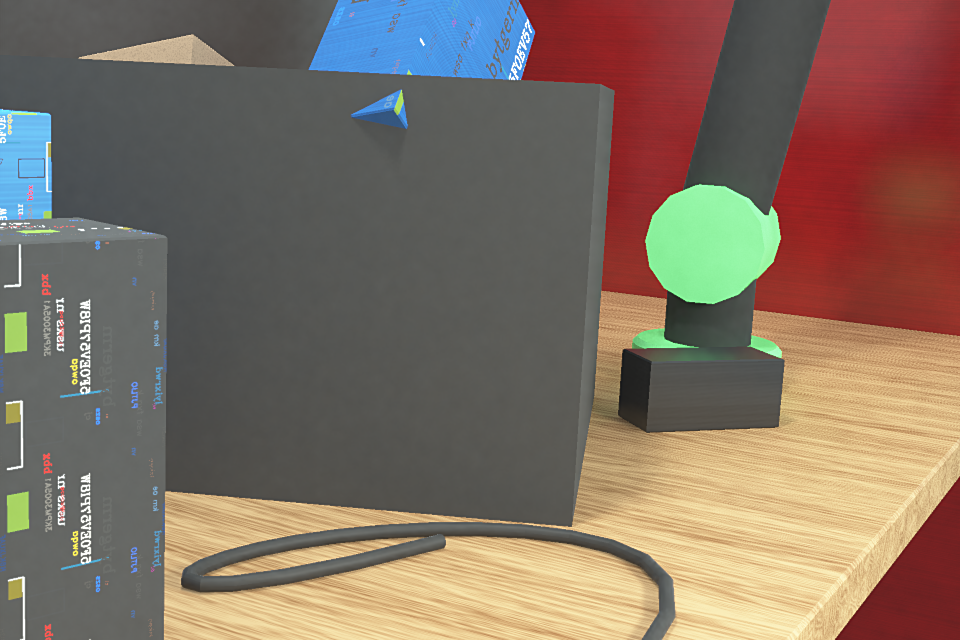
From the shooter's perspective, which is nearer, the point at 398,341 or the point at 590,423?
the point at 398,341

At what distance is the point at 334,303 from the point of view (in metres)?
0.65

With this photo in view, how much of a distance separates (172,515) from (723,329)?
18.61 inches

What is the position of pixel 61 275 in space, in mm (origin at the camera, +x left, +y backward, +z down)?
(134, -414, -14)

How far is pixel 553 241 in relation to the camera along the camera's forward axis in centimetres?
62.8

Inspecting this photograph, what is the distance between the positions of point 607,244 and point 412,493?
2.768 feet

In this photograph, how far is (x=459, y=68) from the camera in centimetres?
67.9

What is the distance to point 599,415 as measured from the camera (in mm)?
886

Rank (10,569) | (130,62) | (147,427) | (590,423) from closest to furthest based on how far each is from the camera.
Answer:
(10,569) < (147,427) < (130,62) < (590,423)

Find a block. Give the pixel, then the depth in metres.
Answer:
(700,388), 0.851 metres

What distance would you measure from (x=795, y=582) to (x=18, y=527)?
34.4 cm

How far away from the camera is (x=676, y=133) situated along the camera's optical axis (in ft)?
4.62

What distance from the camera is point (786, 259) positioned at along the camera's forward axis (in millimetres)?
1364

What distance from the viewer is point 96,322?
1.394 feet

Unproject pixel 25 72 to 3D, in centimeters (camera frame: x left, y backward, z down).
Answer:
(22.8, -64.7, -12.4)

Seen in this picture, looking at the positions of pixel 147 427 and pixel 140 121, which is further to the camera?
pixel 140 121

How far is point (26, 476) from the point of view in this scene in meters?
0.42

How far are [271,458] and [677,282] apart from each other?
393 millimetres
